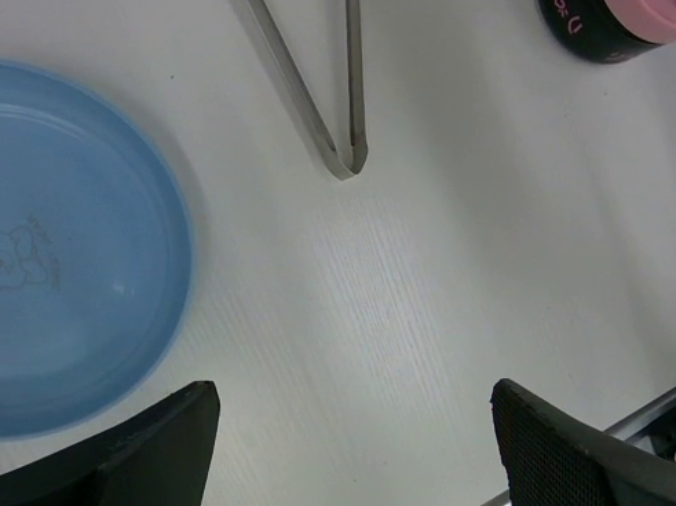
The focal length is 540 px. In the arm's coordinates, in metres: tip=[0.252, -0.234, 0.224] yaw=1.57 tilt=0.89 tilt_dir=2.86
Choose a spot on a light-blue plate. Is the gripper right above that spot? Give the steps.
Light-blue plate: at (47, 239)
Where the gripper would land: (249, 346)
Offset right in the picture ≈ -0.114 m
Offset up in the picture ≈ 0.064 m
Picture right, in the arm's axes = (cos(yaw), sin(yaw)) = (cos(1.57), sin(1.57)) = (0.001, 1.000)
Picture up, in the arm's axes = (-sin(yaw), cos(yaw)) = (-1.000, 0.001)
Move = offset right × picture right + offset up × picture up = -0.114 × (0.001, 1.000) + 0.064 × (-1.000, 0.001) = (-0.064, -0.114) m
Target = tip + move = (0.252, -0.234) + (-0.064, -0.114) = (0.188, -0.348) m
Length of the move = √((-0.064)² + (-0.114)²) = 0.131 m
Lined up (within 0.02 m)? 0.131 ≥ 0.02, so no
